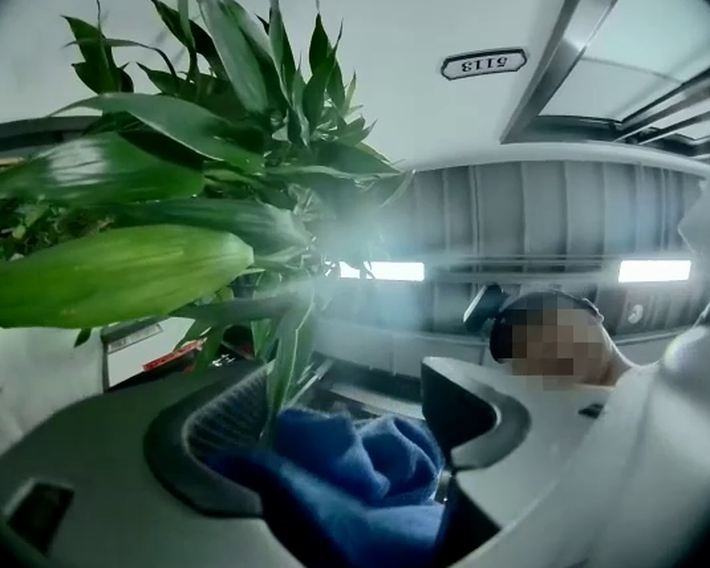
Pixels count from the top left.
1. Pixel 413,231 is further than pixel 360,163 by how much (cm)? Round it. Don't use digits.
One hundred seventy-five centimetres.
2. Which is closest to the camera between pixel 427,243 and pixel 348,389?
Pixel 427,243.
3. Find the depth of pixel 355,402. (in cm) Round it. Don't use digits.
Two hundred fifty centimetres.
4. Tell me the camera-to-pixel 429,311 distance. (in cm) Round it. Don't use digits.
Two hundred twenty-four centimetres.
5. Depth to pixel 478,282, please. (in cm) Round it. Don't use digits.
One hundred eighty-two centimetres.
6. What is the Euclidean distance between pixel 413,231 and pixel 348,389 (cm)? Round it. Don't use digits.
Two hundred twenty-six centimetres.
